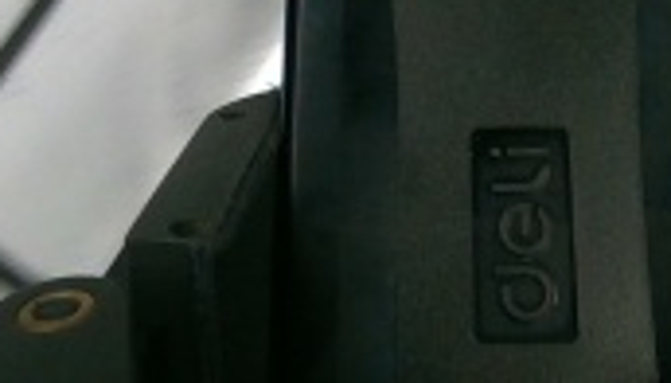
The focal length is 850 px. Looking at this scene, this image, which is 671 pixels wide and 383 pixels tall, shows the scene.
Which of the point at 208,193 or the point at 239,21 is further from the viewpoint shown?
the point at 239,21

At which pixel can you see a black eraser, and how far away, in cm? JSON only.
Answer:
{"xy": [505, 84], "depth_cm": 7.6}

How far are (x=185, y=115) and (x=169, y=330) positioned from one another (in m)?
0.061

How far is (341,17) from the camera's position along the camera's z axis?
7.9 cm

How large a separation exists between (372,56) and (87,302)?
0.104ft

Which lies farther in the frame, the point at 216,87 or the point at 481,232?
the point at 216,87

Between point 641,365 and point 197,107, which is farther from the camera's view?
point 197,107

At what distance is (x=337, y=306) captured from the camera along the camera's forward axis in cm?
7.4

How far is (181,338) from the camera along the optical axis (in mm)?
69

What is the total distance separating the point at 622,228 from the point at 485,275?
0.013 metres

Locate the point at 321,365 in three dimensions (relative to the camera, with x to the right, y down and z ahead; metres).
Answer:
(-0.001, 0.014, 0.074)

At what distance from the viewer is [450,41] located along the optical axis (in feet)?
0.253

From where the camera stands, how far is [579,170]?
0.074 metres

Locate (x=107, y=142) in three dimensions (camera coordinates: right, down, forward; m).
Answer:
(-0.033, -0.007, 0.127)

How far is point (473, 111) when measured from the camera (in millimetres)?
76

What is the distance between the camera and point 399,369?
2.85 inches

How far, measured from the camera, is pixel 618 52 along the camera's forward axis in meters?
0.076

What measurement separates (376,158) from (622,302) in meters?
0.025
